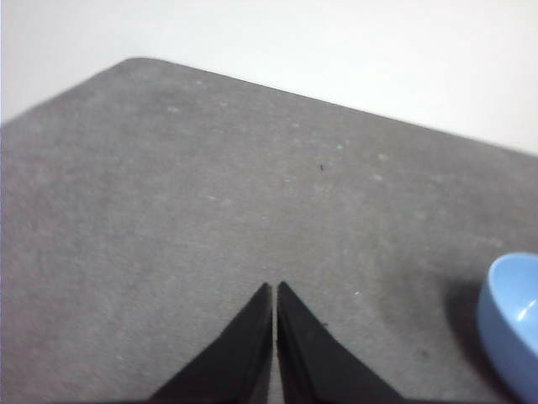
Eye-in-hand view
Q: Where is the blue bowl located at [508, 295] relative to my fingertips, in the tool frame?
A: 184 mm to the right / 104 mm down / 154 mm forward
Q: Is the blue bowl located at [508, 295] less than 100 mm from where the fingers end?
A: no
